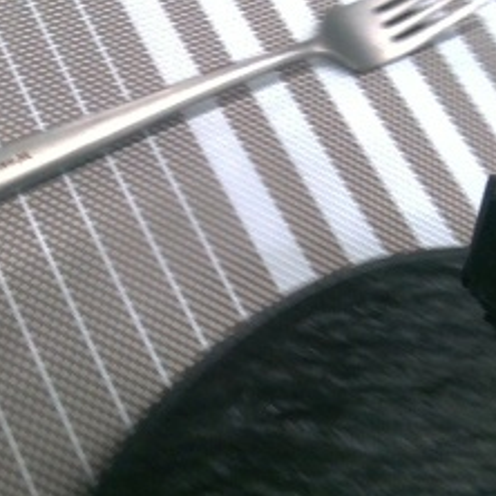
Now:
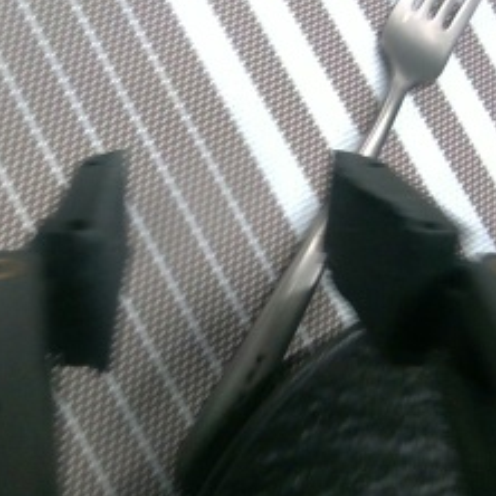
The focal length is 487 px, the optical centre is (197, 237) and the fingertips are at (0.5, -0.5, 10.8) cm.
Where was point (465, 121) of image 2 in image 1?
[415, 107]
